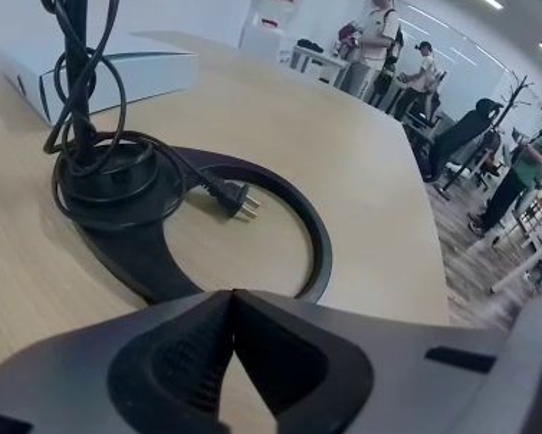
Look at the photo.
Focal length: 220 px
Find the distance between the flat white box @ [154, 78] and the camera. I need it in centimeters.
22.4 centimetres
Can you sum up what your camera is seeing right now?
My dark gripper is over a light wooden table holding a black stand with a curved base and a coiled power cord, next to a pale box, while people stand and sit in a bright room behind.
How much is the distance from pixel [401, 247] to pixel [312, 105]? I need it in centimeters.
35.7 centimetres
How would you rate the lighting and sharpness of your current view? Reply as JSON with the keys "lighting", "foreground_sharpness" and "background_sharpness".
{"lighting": "bright indoor lighting", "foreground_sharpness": "fairly clear", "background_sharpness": "somewhat soft"}
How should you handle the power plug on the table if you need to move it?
Grip it by its solid plug body rather than pulling on the cord, and take care not to bend its metal prongs.
